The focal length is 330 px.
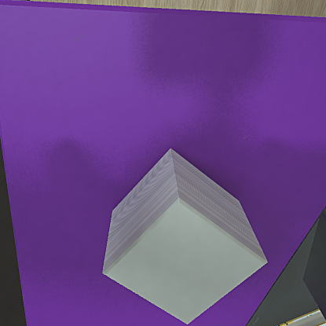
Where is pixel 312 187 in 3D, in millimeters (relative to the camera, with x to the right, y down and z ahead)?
(78, 13, 178)

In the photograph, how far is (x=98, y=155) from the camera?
164mm

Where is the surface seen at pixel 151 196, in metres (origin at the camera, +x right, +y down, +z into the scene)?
(-0.005, 0.014, 0.144)

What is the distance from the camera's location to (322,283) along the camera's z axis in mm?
86

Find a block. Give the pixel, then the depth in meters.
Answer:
(181, 240), 0.129 meters

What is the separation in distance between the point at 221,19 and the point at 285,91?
1.74 inches

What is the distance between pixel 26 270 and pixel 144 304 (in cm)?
7.7

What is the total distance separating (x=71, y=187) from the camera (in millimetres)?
172

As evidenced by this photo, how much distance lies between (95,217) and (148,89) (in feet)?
0.25

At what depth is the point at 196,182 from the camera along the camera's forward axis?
0.493 ft

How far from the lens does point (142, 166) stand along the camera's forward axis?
168mm

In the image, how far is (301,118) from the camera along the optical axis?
0.16 metres

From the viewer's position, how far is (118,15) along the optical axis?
137 mm

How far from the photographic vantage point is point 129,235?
0.450ft
